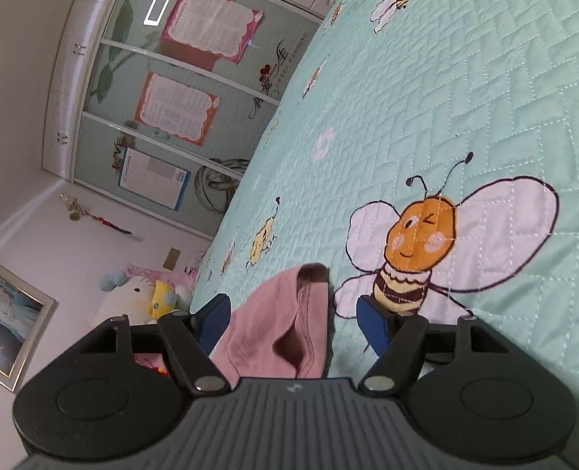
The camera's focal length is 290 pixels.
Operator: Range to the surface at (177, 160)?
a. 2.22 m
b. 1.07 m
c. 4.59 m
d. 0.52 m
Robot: a
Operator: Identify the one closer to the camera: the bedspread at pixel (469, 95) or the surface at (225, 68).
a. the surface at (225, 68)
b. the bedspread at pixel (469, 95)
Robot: b
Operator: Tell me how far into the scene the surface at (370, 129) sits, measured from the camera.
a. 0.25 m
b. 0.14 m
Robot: a
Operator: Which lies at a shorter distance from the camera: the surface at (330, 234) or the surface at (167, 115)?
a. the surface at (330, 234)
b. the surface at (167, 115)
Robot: a
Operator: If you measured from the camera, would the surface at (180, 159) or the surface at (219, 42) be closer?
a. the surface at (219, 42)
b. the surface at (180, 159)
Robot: a
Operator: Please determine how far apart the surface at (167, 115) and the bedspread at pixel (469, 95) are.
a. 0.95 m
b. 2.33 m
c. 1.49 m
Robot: b
